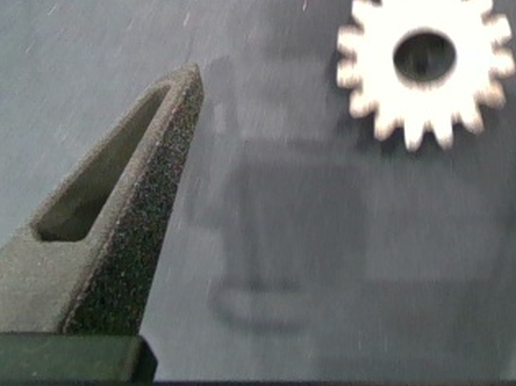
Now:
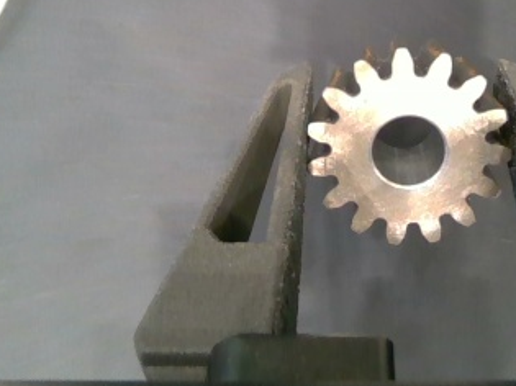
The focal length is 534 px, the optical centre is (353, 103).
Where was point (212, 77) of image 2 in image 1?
[158, 0]
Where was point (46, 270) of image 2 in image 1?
[0, 215]
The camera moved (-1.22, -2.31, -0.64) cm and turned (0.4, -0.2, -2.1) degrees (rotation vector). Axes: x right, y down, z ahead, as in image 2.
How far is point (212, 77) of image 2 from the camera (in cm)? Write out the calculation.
Match in image 1: (158, 0)
Lens distortion: small
Corrected for the turn = (158, 0) rotated by (-0.4, 0.2, 2.1) degrees = (164, -3)
Disparity in y = -3 - 77 = -80 px
Pixels from centre = -3 - 103 = -106 px
Depth = (focal length × move down - pixels from centre × move ahead) / disparity = (534 × (-2.31) - (-106) × (-0.64)) / (-80) = (-1233.54 - 67.84) / (-80) = -1301.38 / (-80) = 16.3 cm
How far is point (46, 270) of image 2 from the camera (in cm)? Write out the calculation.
Match in image 1: (0, 215)
Lens distortion: small
Corrected for the turn = (0, 215) rotated by (-0.4, 0.2, 2.1) degrees = (-2, 206)
Disparity in y = 206 - 270 = -64 px
Pixels from centre = 206 - 103 = 103 px
Depth = (focal length × move down - pixels from centre × move ahead) / disparity = (534 × (-2.31) - 103 × (-0.64)) / (-64) = (-1233.54 - (-65.92)) / (-64) = -1167.62 / (-64) = 18.2 cm
